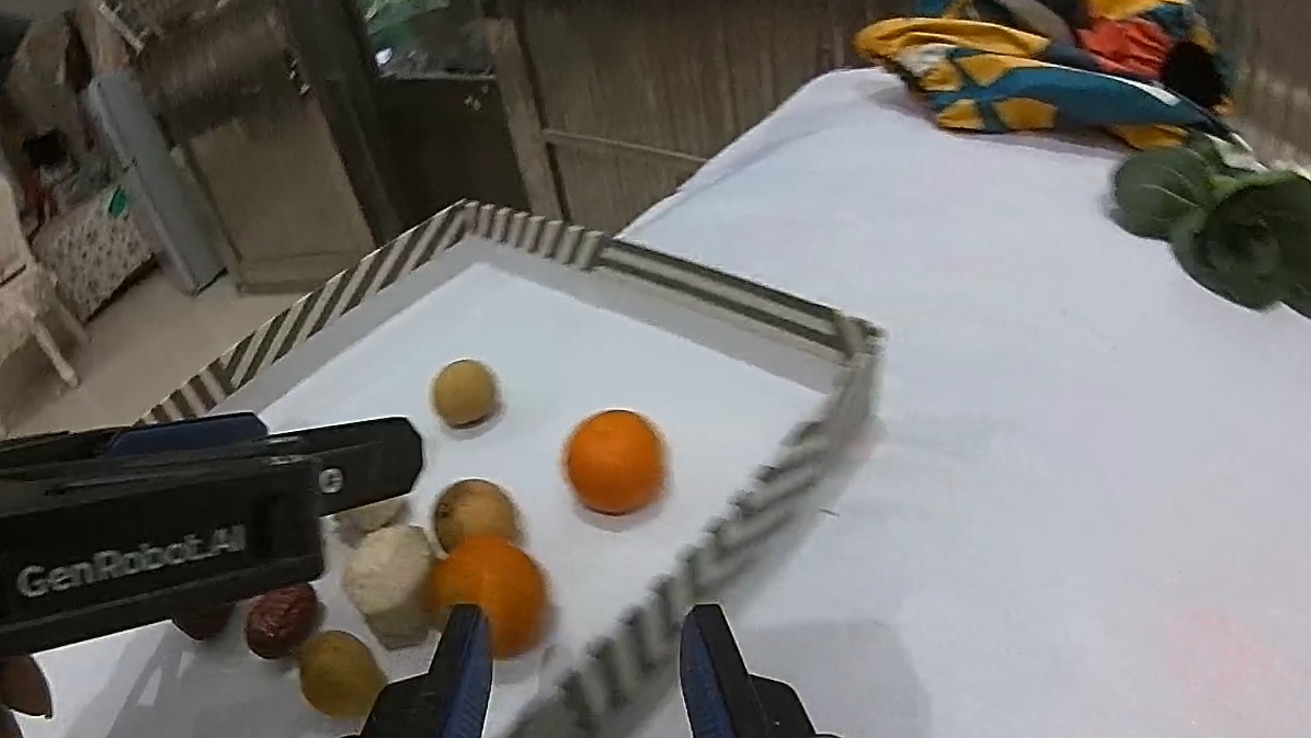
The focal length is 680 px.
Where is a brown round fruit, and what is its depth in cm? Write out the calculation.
Position in the image: (474, 510)
Endpoints: (432, 519), (514, 507)
Size in pixels = √((514 − 432)² + (519 − 507)²) = 83 px
True size ≈ 2.4 cm
Distance from the camera = focal length × true size / size in pixels = 680 × 2.4 / 83 = 19.7 cm
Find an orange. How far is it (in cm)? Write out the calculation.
Position in the image: (614, 455)
Endpoints: (593, 416), (639, 508)
Size in pixels = √((639 − 593)² + (508 − 416)²) = 103 px
True size ≈ 3.1 cm
Distance from the camera = focal length × true size / size in pixels = 680 × 3.1 / 103 = 20.5 cm
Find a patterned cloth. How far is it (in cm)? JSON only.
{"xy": [1028, 35], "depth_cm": 32.5}
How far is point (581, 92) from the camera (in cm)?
96.5
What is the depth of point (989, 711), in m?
0.143
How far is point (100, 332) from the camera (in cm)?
249.1
